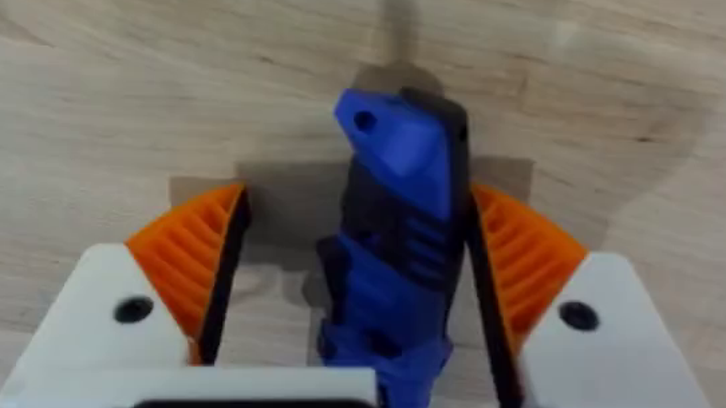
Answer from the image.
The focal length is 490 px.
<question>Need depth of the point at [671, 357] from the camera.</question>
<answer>approximately 11.0 centimetres</answer>
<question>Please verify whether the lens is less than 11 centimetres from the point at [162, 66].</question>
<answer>no</answer>
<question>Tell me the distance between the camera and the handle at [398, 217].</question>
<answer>approximately 17.8 centimetres</answer>
